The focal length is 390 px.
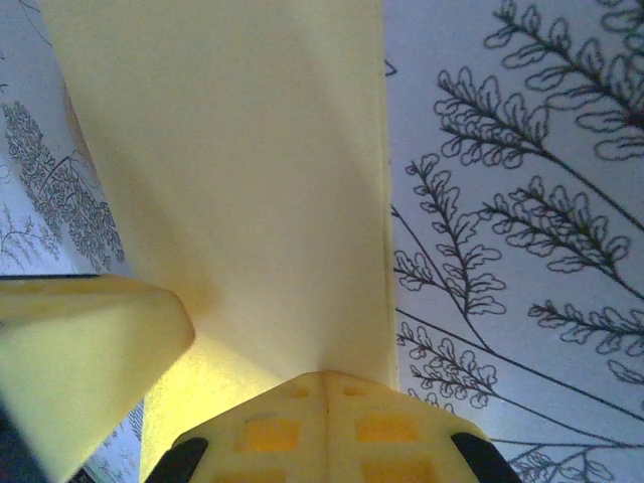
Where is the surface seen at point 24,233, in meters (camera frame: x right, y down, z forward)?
(-0.157, -0.004, 0.203)

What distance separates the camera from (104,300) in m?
0.089

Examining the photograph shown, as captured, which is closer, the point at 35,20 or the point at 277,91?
the point at 277,91

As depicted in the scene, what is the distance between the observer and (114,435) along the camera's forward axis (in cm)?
25.4

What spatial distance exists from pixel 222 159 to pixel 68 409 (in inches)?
2.33

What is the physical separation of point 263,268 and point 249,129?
0.030 metres

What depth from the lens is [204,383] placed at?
0.127 m

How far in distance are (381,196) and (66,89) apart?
10.7 cm

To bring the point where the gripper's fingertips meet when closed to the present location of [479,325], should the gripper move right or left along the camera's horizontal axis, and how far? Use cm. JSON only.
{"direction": "right", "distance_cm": 2.4}

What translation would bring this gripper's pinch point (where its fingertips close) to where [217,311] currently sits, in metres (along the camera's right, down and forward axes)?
(-0.030, -0.017, 0.013)

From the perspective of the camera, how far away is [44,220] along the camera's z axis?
0.574 ft

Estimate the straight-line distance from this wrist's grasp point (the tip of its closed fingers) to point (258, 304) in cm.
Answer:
2.7

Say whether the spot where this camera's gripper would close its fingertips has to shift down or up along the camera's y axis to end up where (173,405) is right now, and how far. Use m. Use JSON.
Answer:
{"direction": "down", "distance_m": 0.026}

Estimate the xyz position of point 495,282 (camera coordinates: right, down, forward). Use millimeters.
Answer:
(25, 6, 58)

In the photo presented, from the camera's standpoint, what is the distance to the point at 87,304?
0.285ft

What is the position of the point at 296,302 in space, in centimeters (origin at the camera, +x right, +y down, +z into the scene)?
(-0.6, 1.3, 8.6)

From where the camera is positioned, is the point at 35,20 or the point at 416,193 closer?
the point at 416,193

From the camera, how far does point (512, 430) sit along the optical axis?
6.6 centimetres

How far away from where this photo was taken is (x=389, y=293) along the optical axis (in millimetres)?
71

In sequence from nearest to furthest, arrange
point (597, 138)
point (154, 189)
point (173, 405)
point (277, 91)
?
1. point (597, 138)
2. point (277, 91)
3. point (154, 189)
4. point (173, 405)

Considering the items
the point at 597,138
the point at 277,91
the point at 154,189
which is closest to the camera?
the point at 597,138

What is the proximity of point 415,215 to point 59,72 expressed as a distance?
116 millimetres

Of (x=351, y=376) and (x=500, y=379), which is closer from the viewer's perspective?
(x=500, y=379)

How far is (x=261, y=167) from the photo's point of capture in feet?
0.251

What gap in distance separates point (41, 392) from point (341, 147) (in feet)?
0.242

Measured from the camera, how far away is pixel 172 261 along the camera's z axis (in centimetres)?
11.2

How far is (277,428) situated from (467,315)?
1.54 inches
